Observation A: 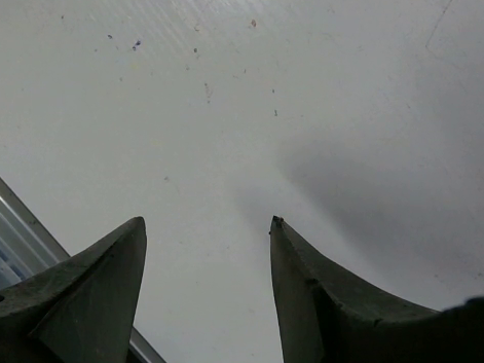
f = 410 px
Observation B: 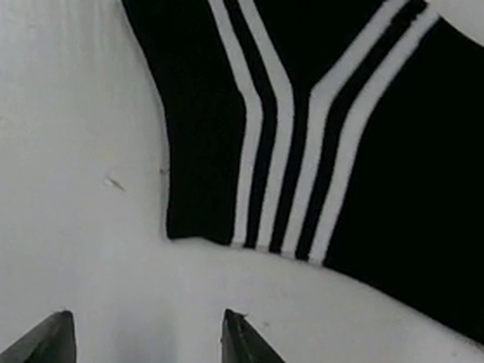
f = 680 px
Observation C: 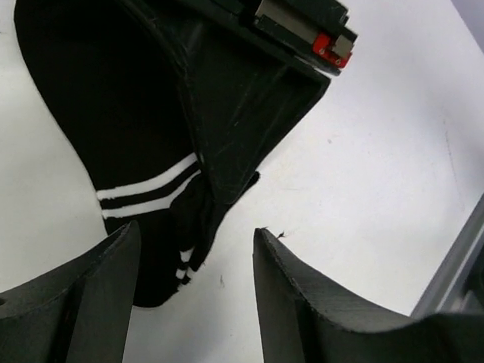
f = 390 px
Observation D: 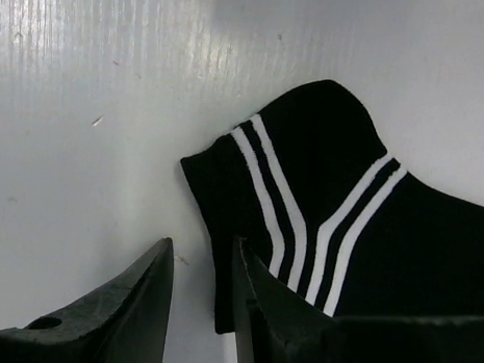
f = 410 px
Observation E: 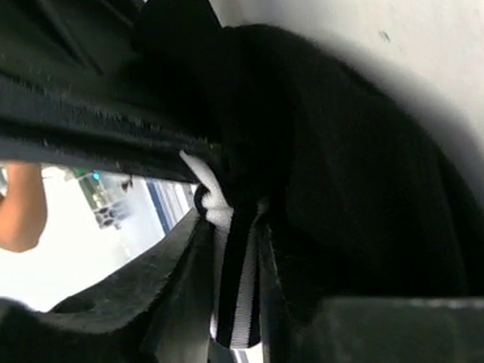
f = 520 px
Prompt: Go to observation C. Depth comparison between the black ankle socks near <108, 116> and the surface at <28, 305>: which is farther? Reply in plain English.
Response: The black ankle socks near <108, 116> is deeper.

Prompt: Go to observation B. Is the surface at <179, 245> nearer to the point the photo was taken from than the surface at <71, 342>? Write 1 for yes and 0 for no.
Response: 0

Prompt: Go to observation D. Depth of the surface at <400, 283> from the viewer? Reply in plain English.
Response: Depth: 17.3 cm.

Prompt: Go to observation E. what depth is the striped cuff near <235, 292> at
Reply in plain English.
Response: Estimated at 13.3 cm.

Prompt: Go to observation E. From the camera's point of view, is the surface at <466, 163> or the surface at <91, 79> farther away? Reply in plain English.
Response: The more distant is the surface at <91, 79>.

